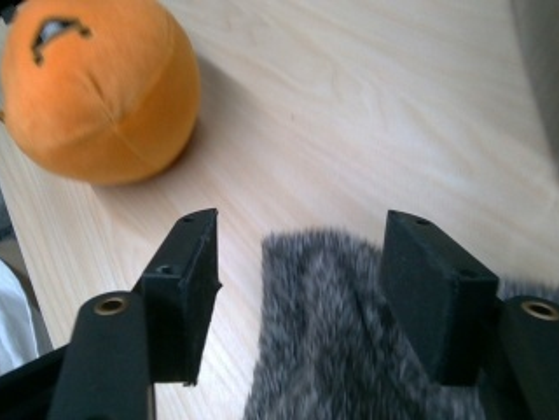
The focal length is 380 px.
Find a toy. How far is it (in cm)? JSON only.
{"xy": [100, 72], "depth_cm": 18.8}
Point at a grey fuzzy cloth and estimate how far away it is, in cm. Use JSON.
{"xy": [360, 347], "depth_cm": 14.5}
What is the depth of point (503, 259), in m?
0.17
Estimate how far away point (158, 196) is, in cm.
25.7
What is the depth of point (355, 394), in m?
0.14
